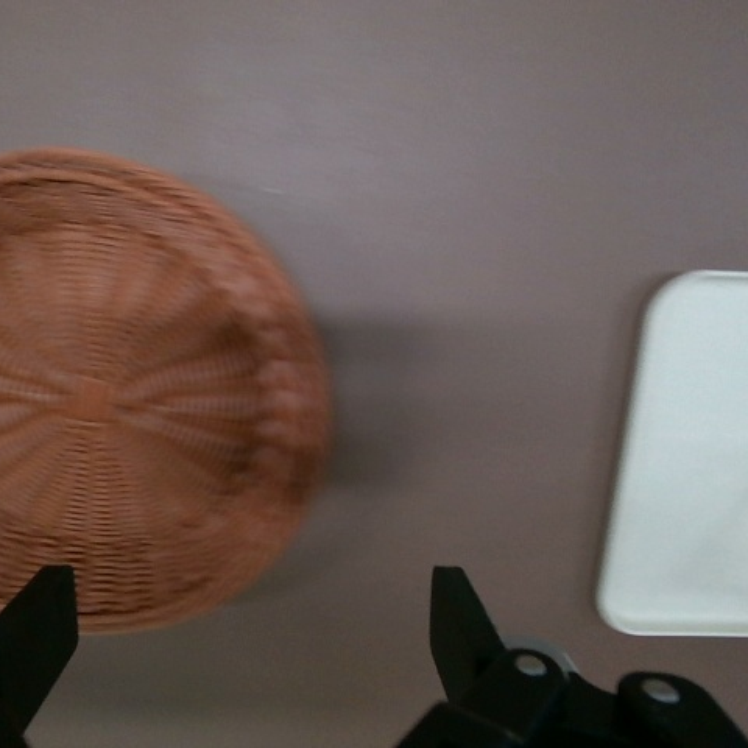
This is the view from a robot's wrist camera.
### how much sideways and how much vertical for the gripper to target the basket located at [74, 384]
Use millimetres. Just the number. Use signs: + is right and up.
(-134, 13)

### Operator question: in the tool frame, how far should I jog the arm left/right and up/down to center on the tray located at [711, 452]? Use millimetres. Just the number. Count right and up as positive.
(297, -39)

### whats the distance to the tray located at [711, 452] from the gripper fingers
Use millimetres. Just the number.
389

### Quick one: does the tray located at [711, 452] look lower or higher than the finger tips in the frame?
higher

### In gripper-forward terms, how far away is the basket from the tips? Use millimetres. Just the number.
232

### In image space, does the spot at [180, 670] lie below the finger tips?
yes

